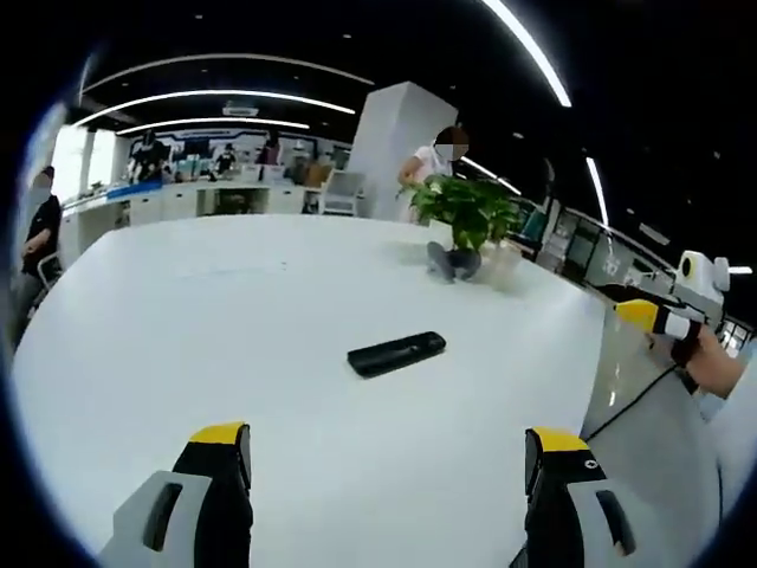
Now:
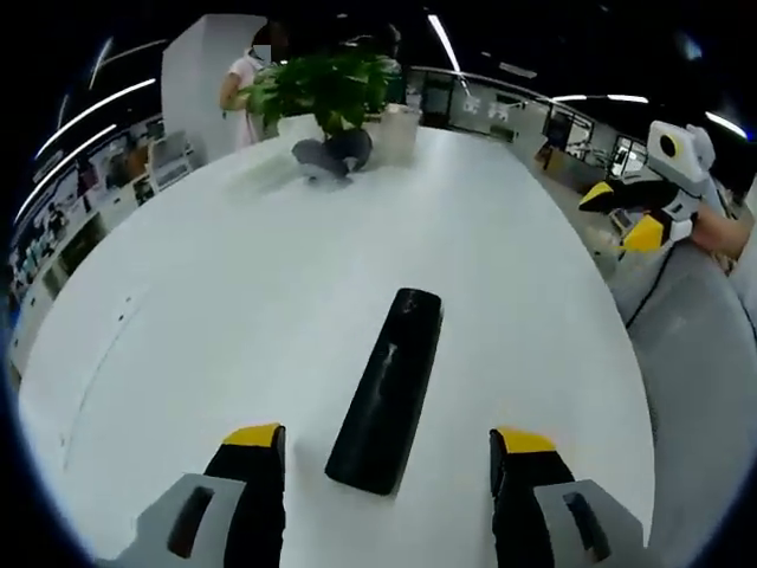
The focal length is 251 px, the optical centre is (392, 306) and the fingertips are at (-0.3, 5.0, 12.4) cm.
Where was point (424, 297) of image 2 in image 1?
[440, 341]
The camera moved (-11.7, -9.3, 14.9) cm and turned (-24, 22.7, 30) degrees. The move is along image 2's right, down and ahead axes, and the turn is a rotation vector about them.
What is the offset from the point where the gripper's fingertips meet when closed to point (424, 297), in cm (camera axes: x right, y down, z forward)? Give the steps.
Same point in image 1: (440, 341)
Lens distortion: small
Without the rotation = (440, 341) rotated by (24, -22.7, -30) degrees = (325, 234)
Disparity in x = 325 - 424 = -99 px
Pixels from centre = 325 - 392 = -67 px
Depth = (focal length × move right - pixels from centre × move ahead) / disparity = (251 × (-11.7) - (-67) × 14.9) / (-99) = (-2936.7 - (-998.3)) / (-99) = -1938.4 / (-99) = 19.6 cm
Right of the camera = (x - centre x) × depth / focal length = (424 - 392) × 19.6 / 251 = 2.5 cm
Down from the camera = (y - centre y) × depth / focal length = (297 - 306) × 19.6 / 251 = -0.7 cm
Offset = (right, down, depth) - fingertips = (2.5, -0.7, 19.6) - (-0.3, 5.0, 12.4) = (2.8, -5.7, 7.2) cm
Would closing now pinch that exact spot? no
